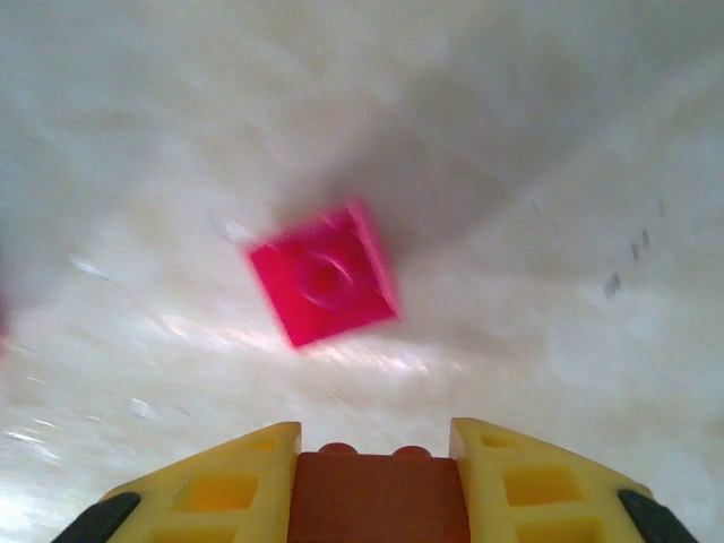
* **estimated depth of the pink lego at (324, 285):** 12 cm.
* **estimated depth of the orange-brown lego at (376, 500):** 7 cm.
* **estimated depth of the spot at (390, 62):** 12 cm.
* **estimated depth of the spot at (462, 65):** 11 cm.
* **estimated depth of the spot at (431, 311):** 14 cm.
